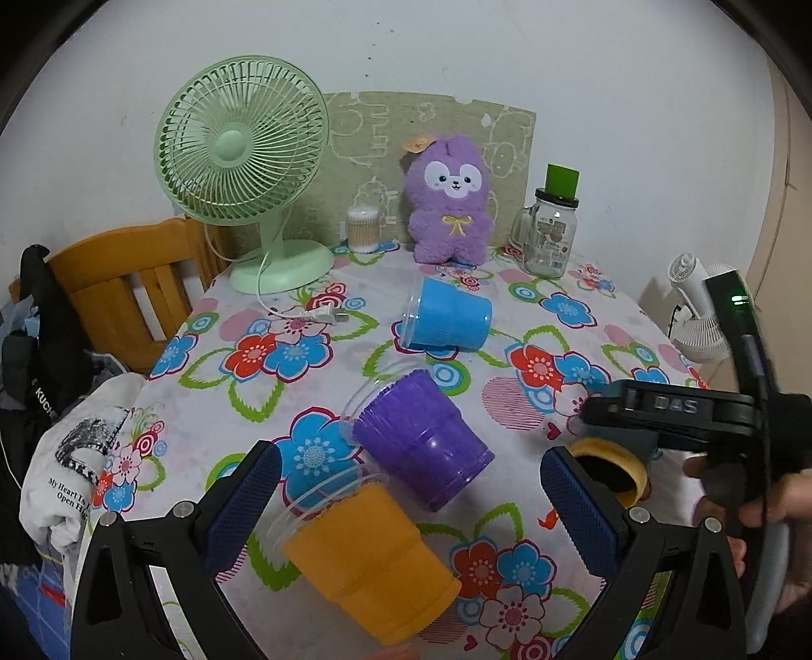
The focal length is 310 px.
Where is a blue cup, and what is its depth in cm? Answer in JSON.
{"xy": [449, 318], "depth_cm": 28.1}
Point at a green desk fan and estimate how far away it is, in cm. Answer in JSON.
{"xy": [244, 153], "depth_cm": 24.7}
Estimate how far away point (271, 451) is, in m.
0.101
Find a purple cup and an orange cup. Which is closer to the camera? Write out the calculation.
Purple cup: at (421, 437), depth ≈ 17.0 cm
Orange cup: at (371, 554), depth ≈ 11.5 cm
Depths: 11.5 < 17.0
Answer: orange cup
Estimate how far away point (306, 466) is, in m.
0.211
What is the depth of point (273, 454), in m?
0.102
